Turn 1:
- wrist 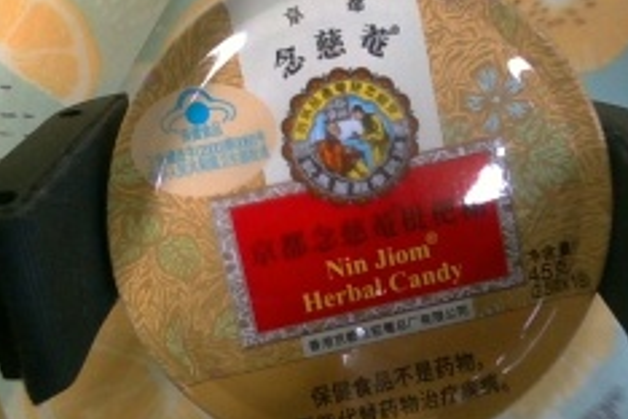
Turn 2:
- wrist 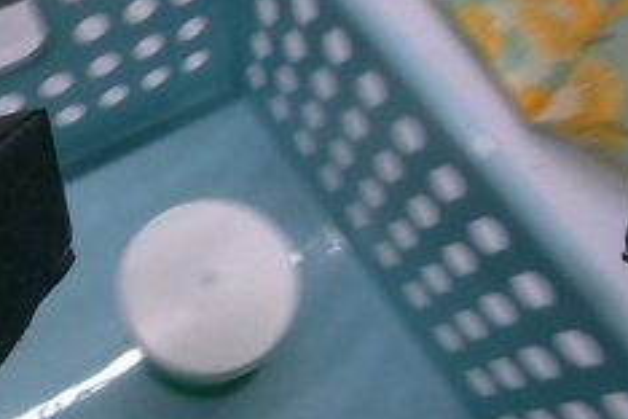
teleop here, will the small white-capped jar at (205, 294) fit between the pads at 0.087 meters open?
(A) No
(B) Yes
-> B
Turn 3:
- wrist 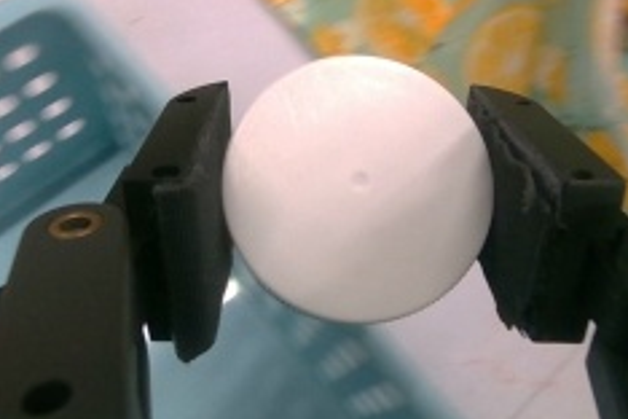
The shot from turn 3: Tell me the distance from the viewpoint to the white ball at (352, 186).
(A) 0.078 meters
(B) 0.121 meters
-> A
